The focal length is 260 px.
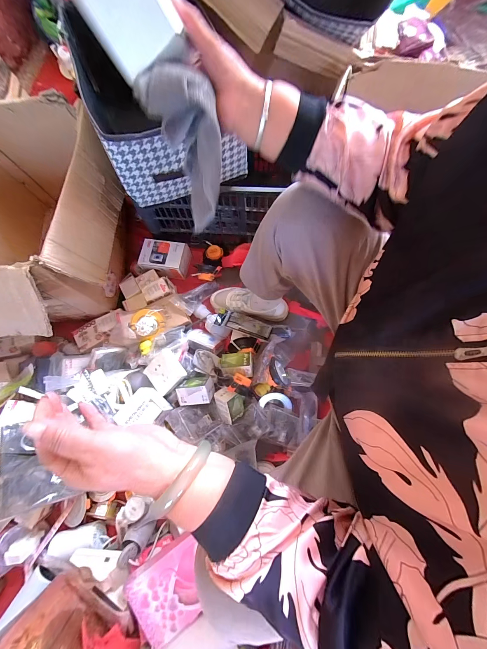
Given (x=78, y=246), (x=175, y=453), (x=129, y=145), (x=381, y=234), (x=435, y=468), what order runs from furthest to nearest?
1. (x=78, y=246)
2. (x=129, y=145)
3. (x=381, y=234)
4. (x=175, y=453)
5. (x=435, y=468)

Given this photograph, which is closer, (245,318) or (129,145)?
(129,145)

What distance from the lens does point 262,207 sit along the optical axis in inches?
28.44

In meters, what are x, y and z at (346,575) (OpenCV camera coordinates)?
(0.084, 0.204, 0.212)

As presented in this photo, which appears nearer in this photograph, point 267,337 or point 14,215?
point 267,337

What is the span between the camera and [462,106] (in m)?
0.219

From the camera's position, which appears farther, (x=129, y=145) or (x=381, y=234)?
(x=129, y=145)

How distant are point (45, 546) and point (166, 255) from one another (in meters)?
0.828

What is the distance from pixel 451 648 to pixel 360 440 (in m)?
0.126

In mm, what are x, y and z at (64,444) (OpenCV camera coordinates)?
(-144, 96, 209)

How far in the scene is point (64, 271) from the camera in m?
0.565

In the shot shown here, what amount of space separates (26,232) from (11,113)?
0.375 m

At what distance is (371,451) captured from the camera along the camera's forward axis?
0.774 feet

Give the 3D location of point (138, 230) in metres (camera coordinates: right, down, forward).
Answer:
(-0.381, -0.340, 0.942)

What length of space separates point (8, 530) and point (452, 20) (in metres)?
2.432

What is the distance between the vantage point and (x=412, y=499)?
7.77 inches

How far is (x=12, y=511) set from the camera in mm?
558

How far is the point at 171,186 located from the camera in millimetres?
603

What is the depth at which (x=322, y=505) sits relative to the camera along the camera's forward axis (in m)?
0.263

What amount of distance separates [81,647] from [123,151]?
930 mm

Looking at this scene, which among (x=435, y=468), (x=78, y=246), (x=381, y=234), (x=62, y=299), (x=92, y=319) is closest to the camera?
(x=435, y=468)

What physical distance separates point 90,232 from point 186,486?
625 millimetres

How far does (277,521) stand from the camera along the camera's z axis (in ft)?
0.765
